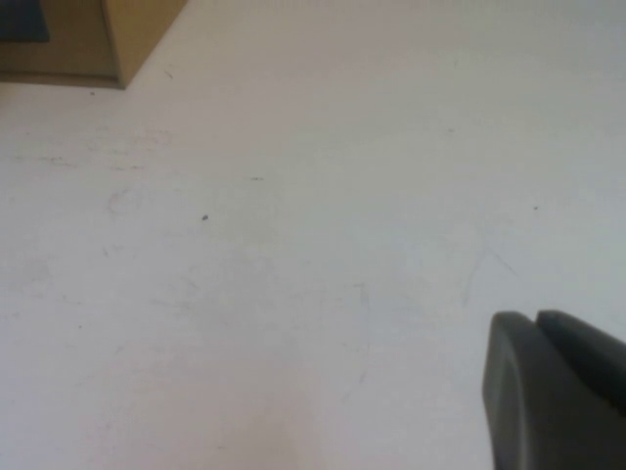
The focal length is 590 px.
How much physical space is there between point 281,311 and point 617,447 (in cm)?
22.2

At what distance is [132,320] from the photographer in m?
0.284

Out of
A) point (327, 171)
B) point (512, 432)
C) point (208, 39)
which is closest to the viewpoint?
point (512, 432)

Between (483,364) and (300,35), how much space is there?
0.359 meters

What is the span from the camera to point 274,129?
406mm

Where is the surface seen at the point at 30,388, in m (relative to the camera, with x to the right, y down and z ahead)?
(-0.118, 0.063, 0.257)

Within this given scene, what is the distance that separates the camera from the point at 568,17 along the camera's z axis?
1.758ft

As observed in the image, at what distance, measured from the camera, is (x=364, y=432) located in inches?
9.37

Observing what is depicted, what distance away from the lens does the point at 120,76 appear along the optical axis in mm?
453

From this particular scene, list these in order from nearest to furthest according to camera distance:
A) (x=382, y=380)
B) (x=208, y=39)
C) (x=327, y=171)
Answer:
(x=382, y=380) < (x=327, y=171) < (x=208, y=39)

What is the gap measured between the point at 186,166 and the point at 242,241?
82 millimetres

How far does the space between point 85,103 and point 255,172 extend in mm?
162

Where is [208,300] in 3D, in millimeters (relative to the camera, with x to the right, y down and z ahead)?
(-48, 29, 292)

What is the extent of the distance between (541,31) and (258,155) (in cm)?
29.5

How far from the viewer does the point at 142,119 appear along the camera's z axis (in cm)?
42.2

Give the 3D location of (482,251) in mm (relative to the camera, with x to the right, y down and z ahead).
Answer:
(94, 5, 313)

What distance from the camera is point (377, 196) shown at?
349 millimetres

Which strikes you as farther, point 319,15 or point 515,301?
point 319,15

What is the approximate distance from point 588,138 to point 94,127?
0.333 m

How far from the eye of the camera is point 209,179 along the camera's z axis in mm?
365

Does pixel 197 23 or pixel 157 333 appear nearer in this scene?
pixel 157 333

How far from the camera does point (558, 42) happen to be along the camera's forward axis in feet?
1.633
